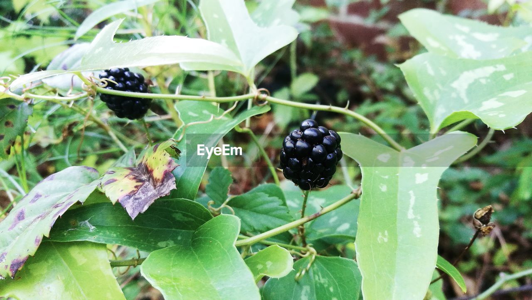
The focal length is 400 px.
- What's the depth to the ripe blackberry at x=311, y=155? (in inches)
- 4.5 inches, roughly.
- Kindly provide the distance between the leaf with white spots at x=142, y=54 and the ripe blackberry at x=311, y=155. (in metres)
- It's about 0.054 metres.
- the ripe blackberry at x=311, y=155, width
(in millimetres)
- It measures about 17 millimetres.
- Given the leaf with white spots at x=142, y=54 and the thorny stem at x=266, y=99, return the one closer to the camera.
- The closer one is the leaf with white spots.
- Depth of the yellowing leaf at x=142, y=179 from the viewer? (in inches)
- Somewhere near 4.4 inches.
